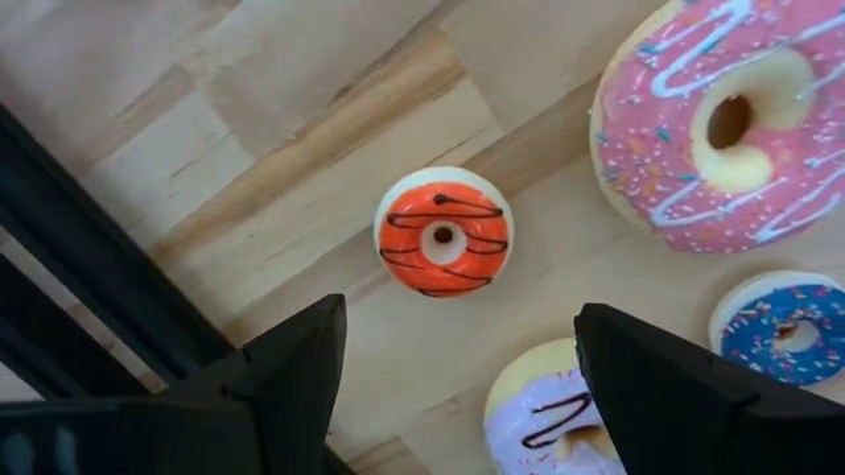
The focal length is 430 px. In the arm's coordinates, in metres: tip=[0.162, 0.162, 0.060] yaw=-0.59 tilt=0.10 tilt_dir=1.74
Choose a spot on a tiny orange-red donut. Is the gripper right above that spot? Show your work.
Tiny orange-red donut: at (442, 238)
Spot straight below the gripper: (463, 263)
Offset right in the picture ≈ -0.008 m
Offset up in the picture ≈ 0.008 m
Picture right, in the arm's axes = (cos(yaw), sin(yaw)) = (cos(-0.59), sin(-0.59)) = (0.831, -0.556)
Picture up, in the arm's axes = (-sin(yaw), cos(yaw)) = (0.556, 0.831)
Move = offset right · picture right + offset up · picture up = -0.008 · (0.831, -0.556) + 0.008 · (0.556, 0.831) = (-0.002, 0.011) m
New position = tip + move = (0.162, 0.162) + (-0.002, 0.011) = (0.160, 0.173) m
Length of the move = √((-0.002)² + 0.011²) = 0.011 m
Lined up (within 0.02 m)? 0.011 < 0.02, so yes
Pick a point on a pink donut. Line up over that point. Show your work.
Pink donut: at (720, 126)
Spot straight below the gripper: (463, 263)
Offset right in the picture ≈ 0.083 m
Offset up in the picture ≈ 0.047 m
Picture right, in the arm's axes = (cos(yaw), sin(yaw)) = (cos(-0.59), sin(-0.59)) = (0.831, -0.556)
Picture up, in the arm's axes = (-sin(yaw), cos(yaw)) = (0.556, 0.831)
Move = offset right · picture right + offset up · picture up = 0.083 · (0.831, -0.556) + 0.047 · (0.556, 0.831) = (0.095, -0.007) m
New position = tip + move = (0.162, 0.162) + (0.095, -0.007) = (0.257, 0.155) m
Length of the move = √(0.095² + (-0.007)²) = 0.095 m
Lined up already (within 0.02 m)? 0.095 ≥ 0.02, so no
